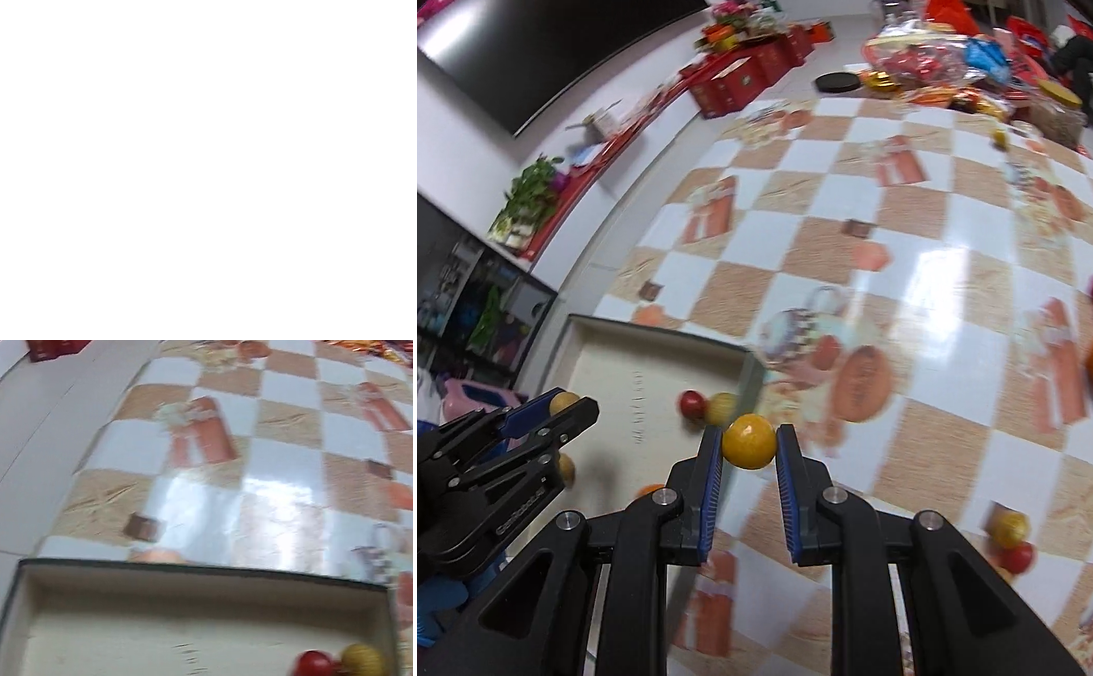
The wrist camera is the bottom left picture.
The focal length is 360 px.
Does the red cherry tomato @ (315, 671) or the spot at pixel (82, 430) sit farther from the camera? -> The spot at pixel (82, 430), it's more distant.
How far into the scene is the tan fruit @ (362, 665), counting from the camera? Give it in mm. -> Around 155mm.
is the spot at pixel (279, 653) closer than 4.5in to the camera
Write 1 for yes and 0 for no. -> 0
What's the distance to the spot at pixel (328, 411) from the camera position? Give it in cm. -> It's about 34.0cm away.
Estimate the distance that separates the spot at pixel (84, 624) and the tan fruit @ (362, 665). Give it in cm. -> The distance is about 15.6cm.
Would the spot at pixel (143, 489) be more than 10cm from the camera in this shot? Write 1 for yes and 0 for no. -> 1
